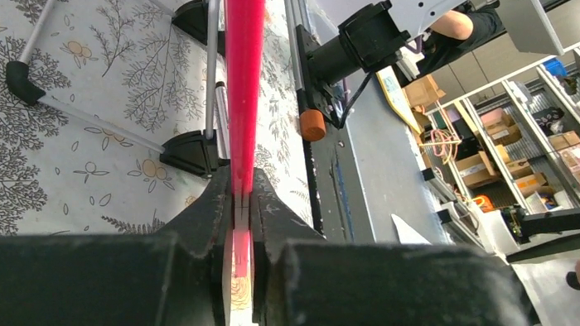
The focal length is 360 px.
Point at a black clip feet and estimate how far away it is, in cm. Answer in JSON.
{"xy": [189, 154], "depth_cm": 24.7}
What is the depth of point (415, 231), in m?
0.601
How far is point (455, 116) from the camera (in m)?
4.040
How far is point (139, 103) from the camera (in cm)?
25.9
